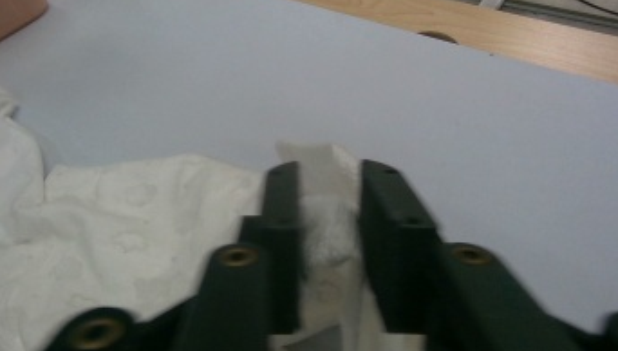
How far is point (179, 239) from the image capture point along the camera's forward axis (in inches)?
8.75

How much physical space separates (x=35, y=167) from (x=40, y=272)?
8.9 cm

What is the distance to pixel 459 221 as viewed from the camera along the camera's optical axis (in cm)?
22.8

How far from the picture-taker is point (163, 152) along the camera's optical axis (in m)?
0.270

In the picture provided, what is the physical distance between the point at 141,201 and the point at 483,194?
207mm

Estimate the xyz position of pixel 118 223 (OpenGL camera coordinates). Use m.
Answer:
(-0.113, -0.028, -0.227)

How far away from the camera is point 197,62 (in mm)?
332

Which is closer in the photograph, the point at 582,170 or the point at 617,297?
the point at 617,297

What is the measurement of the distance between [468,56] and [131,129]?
270mm

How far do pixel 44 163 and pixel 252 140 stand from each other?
151mm

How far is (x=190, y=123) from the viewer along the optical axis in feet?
0.946

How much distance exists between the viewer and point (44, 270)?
0.687 ft

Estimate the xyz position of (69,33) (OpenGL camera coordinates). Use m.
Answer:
(-0.235, 0.139, -0.371)

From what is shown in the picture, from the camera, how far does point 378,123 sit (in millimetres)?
279

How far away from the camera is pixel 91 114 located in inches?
11.81

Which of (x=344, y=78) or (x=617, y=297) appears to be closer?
(x=617, y=297)

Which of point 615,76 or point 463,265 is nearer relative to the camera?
point 463,265

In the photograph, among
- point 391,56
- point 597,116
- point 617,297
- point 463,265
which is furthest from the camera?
point 391,56

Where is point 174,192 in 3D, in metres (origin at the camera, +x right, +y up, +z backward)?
(-0.083, -0.011, -0.238)

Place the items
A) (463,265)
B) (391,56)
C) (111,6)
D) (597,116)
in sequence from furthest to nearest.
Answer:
(111,6)
(391,56)
(597,116)
(463,265)

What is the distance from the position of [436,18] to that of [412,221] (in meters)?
0.363

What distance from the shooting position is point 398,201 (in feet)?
0.279

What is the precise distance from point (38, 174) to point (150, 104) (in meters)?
0.093
